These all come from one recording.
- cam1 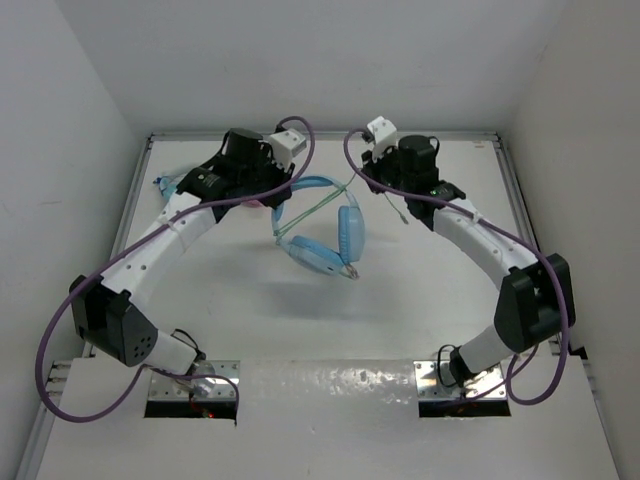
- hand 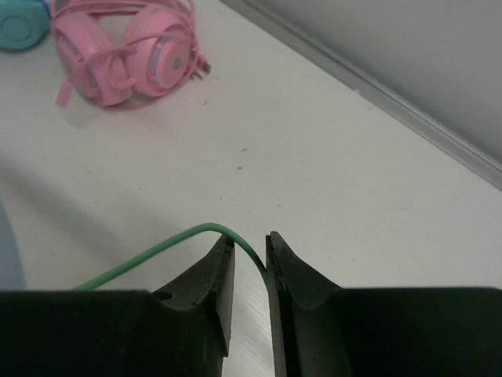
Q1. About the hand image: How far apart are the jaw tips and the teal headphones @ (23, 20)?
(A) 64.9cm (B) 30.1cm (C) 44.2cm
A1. C

